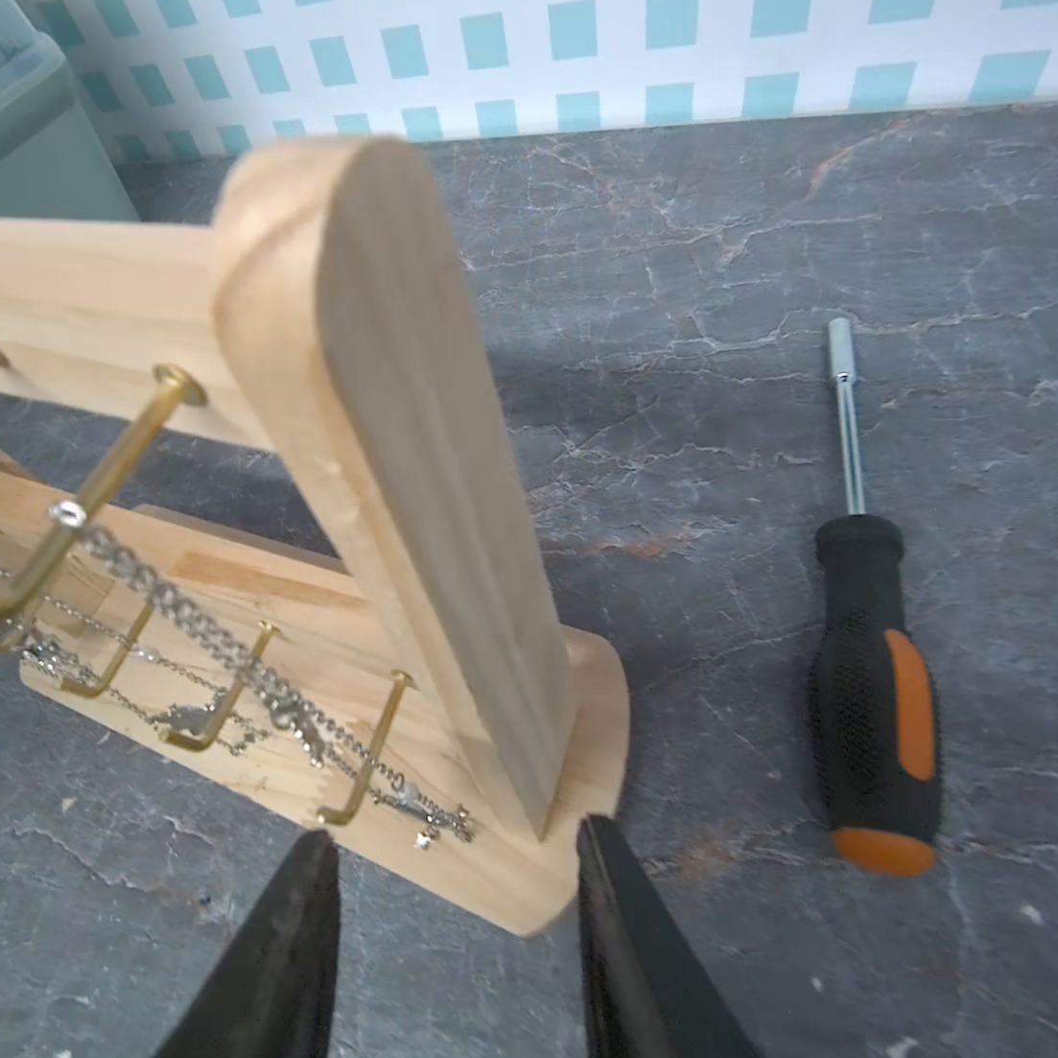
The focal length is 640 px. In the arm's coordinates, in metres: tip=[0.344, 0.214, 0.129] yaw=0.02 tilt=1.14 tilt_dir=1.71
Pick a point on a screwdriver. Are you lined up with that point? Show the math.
Screwdriver: pixel (867, 684)
Where the gripper would land if lowered straight down: (559, 968)
Offset right in the image ≈ 0.094 m
Offset up in the image ≈ 0.057 m
Image right, in the arm's axes = (cos(yaw), sin(yaw)) = (cos(0.02), sin(0.02)) = (1.000, 0.020)
Image up, in the arm's axes = (-sin(yaw), cos(yaw)) = (-0.020, 1.000)
Move = offset right * image right + offset up * image up = 0.094 * (1.000, 0.020) + 0.057 * (-0.020, 1.000) = (0.093, 0.059) m
New position = tip + move = (0.344, 0.214) + (0.093, 0.059) = (0.437, 0.273) m
Distance to move = sqrt(0.093^2 + 0.059^2) = 0.110 m
Lined up (within 0.02 m)? 0.110 >= 0.02, so no
